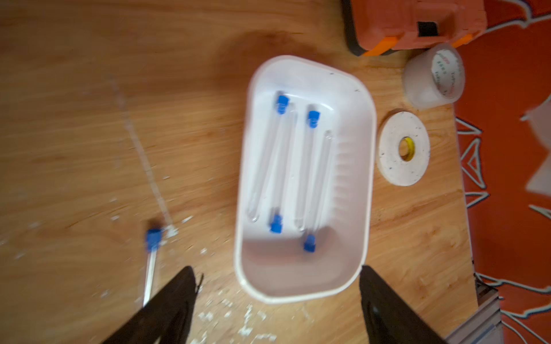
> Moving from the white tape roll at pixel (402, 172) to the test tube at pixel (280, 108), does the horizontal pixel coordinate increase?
no
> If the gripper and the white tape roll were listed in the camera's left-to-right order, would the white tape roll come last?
yes
